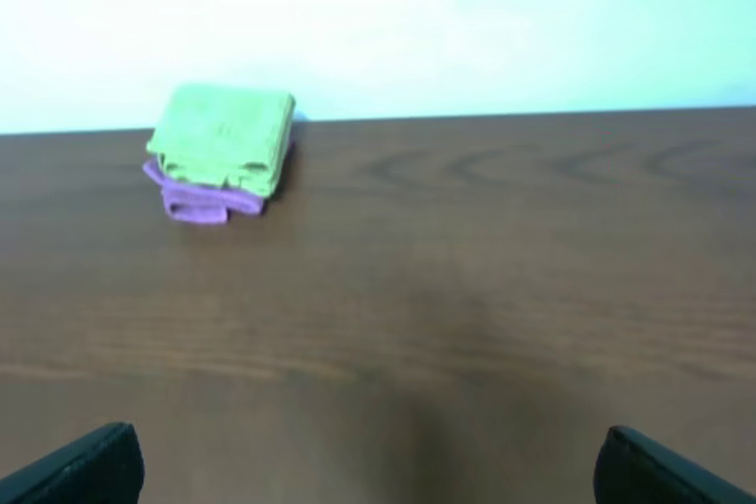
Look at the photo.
1. Not the length, the width: how wide is the cloth at pixel (x=219, y=142) in centimetres? Tell me briefly.
Width-wise, the cloth at pixel (x=219, y=142) comes in at 12.7 cm.
2. Work out how far the cloth at pixel (x=219, y=142) is from the camera's viewpoint. (in centimetres) Answer in a sentence.
The scene depth at the cloth at pixel (x=219, y=142) is 48.5 cm.
